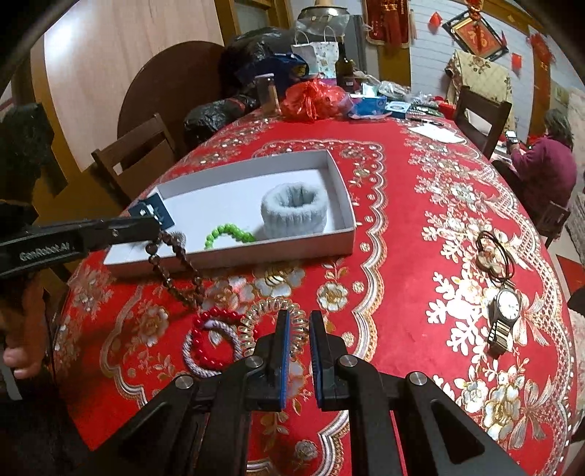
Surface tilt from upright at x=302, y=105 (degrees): 42
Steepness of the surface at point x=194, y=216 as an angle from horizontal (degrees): 1
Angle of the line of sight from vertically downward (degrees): 48
